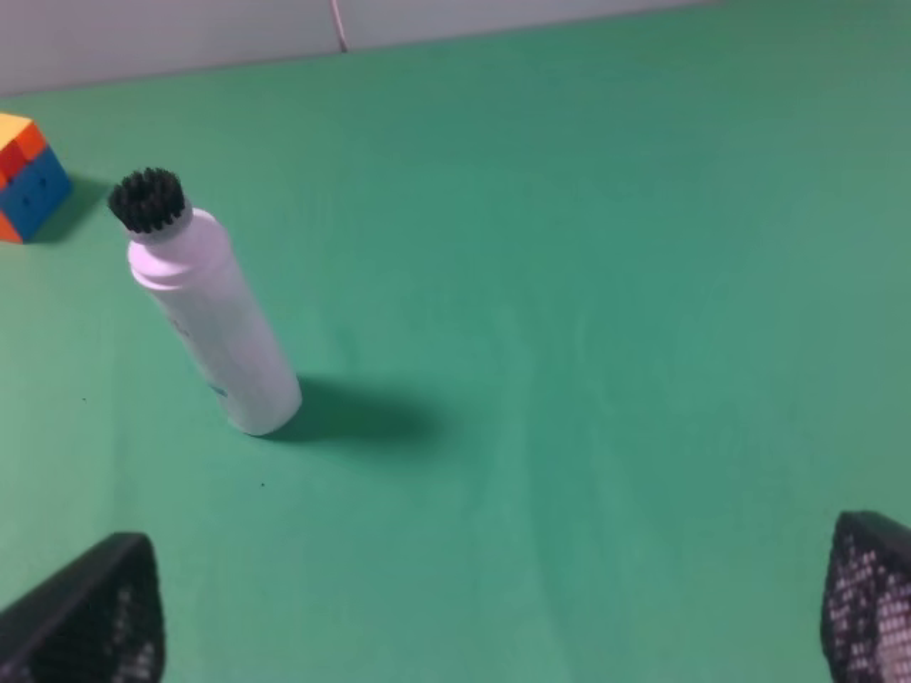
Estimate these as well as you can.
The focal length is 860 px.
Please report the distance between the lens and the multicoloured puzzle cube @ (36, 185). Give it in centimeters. The camera is 53.2 centimeters from the multicoloured puzzle cube @ (36, 185).
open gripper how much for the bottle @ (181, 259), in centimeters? About 3.5 centimeters.
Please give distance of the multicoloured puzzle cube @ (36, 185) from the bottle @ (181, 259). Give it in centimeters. They're about 25.2 centimeters apart.
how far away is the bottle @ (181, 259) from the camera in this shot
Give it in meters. About 0.339 meters from the camera.
